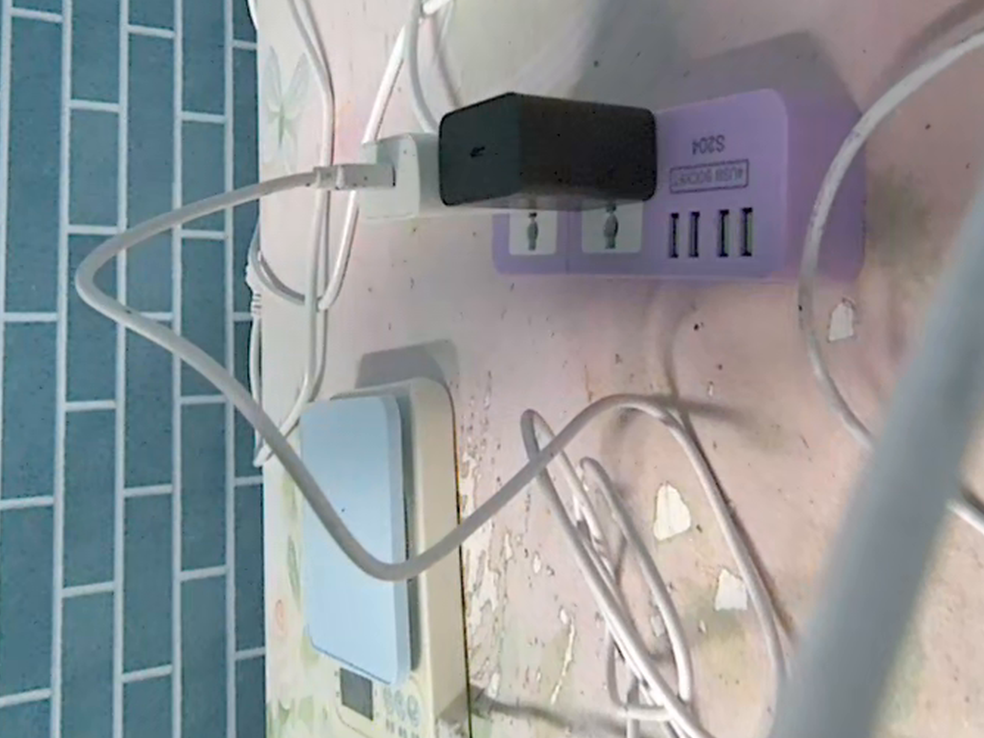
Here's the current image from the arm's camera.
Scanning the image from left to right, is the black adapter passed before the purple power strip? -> Yes.
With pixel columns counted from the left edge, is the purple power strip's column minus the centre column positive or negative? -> Positive.
